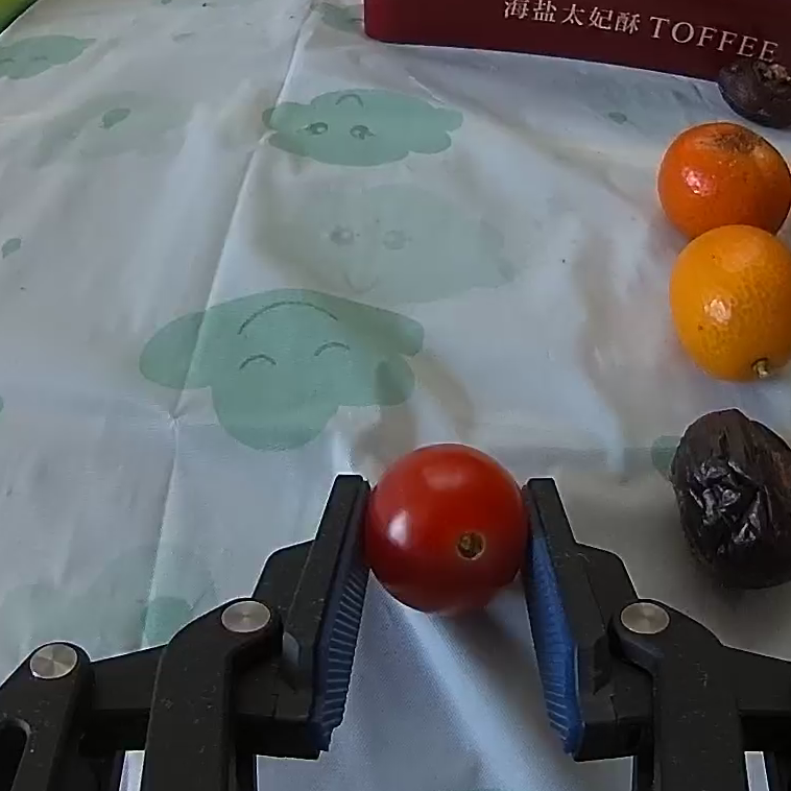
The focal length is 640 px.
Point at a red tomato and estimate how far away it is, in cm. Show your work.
Pixel: (447, 513)
Edges: (366, 521), (526, 536)
Apparent size = sqrt((526 - 366)^2 + (536 - 521)^2) = 161 px
Actual size ≈ 2.7 cm
Depth = focal length * actual size / apparent size = 640 * 2.7 / 161 = 10.7 cm
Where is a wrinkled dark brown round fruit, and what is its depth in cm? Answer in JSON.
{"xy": [753, 508], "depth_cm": 10.2}
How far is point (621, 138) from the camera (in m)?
0.21
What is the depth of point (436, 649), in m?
0.11
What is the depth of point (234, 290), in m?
0.16
